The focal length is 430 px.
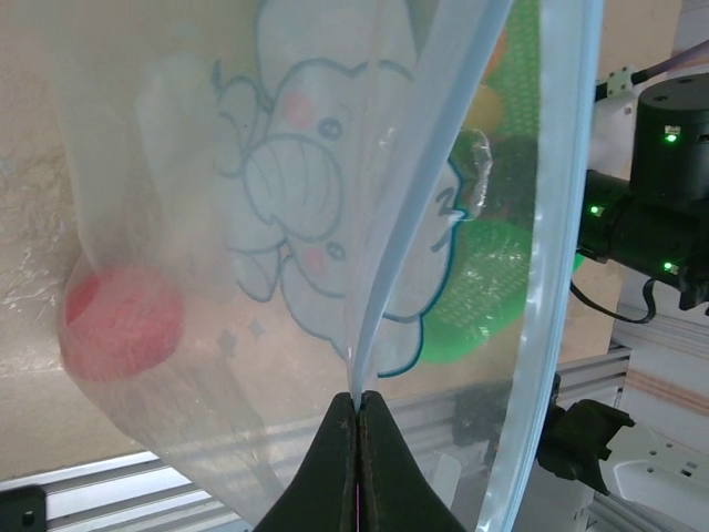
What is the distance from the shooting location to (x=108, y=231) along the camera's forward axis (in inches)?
11.51

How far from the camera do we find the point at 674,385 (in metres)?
0.683

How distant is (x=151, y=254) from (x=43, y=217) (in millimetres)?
68

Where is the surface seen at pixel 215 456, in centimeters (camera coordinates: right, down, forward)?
(-11.0, 15.8, 35.1)

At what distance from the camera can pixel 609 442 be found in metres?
0.441

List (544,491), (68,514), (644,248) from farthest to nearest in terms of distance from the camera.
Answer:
1. (544,491)
2. (68,514)
3. (644,248)

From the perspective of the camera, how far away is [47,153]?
0.269 m

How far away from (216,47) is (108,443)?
0.990ft

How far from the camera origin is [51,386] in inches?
11.63

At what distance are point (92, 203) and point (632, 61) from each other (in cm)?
66.4

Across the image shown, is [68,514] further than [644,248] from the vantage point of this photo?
Yes

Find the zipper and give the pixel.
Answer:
(412, 211)

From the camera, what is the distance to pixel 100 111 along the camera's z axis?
0.915 feet

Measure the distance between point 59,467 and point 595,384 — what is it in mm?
721

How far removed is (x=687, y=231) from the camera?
258mm

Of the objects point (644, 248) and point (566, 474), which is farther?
point (566, 474)

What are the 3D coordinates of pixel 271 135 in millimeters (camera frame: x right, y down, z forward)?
(-57, -92, 313)

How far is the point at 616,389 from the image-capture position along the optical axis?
0.733 metres
